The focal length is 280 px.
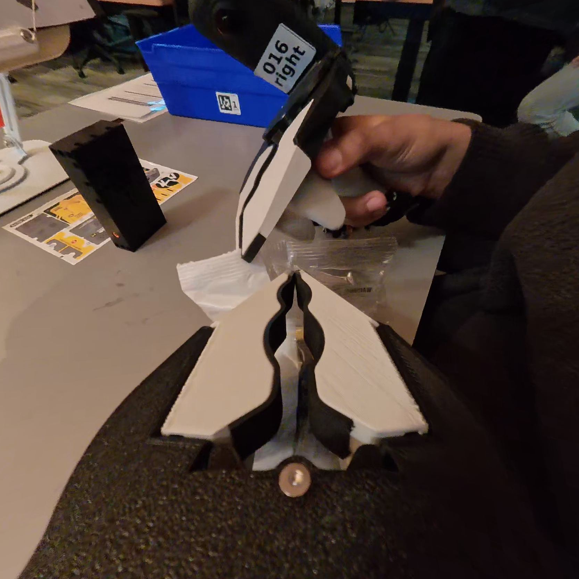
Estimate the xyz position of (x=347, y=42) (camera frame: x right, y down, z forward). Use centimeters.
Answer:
(78.6, -327.1, 384.0)

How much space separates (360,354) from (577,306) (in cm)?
11.4

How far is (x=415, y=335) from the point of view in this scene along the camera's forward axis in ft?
0.76

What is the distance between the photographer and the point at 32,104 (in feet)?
8.68

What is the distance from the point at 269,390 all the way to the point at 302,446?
0.431 feet

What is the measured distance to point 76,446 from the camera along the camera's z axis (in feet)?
0.60

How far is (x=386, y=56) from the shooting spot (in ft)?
11.43

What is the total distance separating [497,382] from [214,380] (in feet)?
0.60

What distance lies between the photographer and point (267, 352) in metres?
0.09

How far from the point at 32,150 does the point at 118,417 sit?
0.59 m

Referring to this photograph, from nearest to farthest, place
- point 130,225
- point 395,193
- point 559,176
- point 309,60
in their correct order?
point 559,176 → point 309,60 → point 395,193 → point 130,225

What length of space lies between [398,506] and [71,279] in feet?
1.10

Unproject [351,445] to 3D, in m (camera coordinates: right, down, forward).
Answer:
(0.015, 0.039, 0.067)

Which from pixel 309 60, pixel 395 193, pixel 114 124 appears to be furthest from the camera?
pixel 114 124

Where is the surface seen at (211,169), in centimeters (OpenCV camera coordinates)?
(-11.1, -17.0, 41.3)

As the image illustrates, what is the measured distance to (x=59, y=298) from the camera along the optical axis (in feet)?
0.88

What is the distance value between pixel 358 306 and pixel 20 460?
0.25m

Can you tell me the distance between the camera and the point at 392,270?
27.7 centimetres

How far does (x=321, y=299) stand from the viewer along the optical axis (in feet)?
0.36

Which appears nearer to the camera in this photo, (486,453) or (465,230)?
(486,453)

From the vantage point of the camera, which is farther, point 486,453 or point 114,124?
point 114,124

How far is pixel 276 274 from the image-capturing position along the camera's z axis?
6.42 inches
